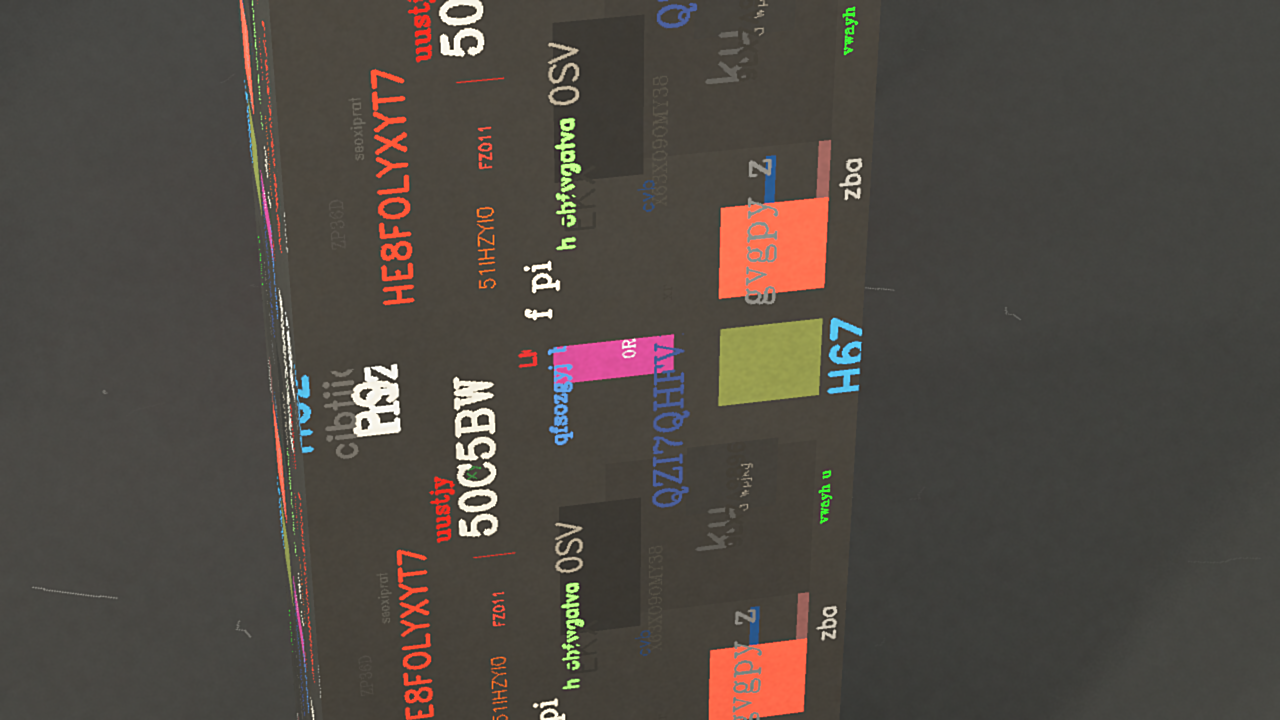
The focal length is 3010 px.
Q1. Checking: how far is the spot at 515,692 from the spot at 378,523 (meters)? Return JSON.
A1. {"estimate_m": 0.035}

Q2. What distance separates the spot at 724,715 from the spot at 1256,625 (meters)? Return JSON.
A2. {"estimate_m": 0.145}

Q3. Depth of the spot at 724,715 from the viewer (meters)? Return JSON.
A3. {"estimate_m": 0.404}

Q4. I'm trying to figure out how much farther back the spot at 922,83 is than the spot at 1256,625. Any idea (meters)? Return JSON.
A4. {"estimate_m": 0.149}

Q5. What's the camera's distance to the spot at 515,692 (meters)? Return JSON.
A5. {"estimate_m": 0.394}

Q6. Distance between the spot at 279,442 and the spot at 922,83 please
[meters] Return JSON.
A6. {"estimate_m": 0.268}

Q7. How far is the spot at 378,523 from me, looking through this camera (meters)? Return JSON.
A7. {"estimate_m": 0.374}

